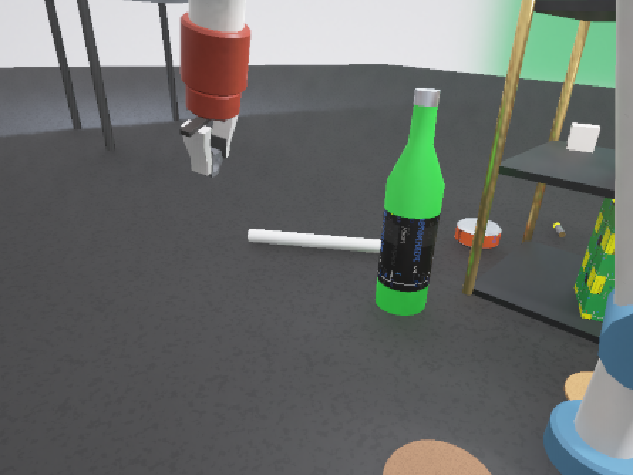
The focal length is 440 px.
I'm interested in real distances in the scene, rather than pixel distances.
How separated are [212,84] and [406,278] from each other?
0.340 m

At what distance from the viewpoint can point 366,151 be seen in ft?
5.058

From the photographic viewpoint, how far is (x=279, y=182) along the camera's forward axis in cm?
118.7

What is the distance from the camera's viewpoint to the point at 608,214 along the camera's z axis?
1.941 ft

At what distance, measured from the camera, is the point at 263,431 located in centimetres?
43.4

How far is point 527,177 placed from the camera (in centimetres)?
58.0

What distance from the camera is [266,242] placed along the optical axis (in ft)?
2.720

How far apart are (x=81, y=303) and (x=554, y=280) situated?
730mm

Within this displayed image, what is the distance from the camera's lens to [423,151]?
55.0 centimetres

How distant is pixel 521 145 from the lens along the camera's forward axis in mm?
1711

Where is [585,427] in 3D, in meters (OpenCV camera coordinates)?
(0.245, 0.173, 0.381)

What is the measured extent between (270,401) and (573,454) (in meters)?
0.296

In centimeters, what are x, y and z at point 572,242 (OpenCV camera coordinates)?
(52.3, 1.1, 87.8)

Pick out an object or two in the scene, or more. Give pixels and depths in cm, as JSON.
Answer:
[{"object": "bottle", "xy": [411, 215], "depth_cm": 56.4}, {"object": "can", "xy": [467, 233], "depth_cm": 83.4}, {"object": "block", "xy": [582, 137], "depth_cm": 69.5}]
